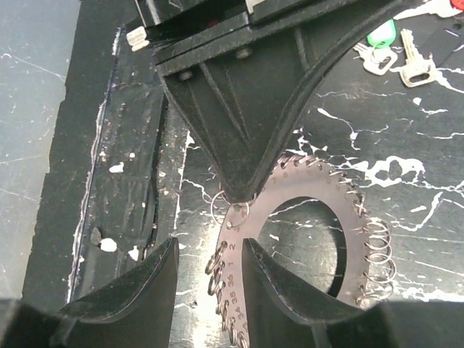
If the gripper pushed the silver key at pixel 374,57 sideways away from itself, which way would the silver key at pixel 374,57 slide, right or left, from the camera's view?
right

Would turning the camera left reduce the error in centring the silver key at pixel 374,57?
no

